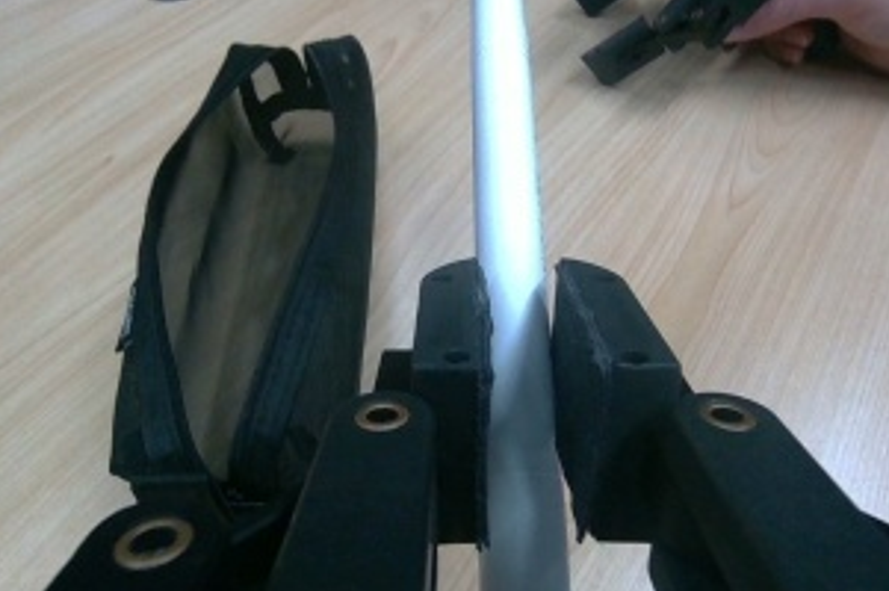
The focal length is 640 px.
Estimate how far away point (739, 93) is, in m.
0.367
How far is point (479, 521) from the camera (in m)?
0.082
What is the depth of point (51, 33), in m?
0.401
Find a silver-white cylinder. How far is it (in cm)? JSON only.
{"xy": [524, 580], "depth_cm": 8.7}
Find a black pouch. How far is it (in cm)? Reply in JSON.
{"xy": [246, 308], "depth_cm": 28.0}
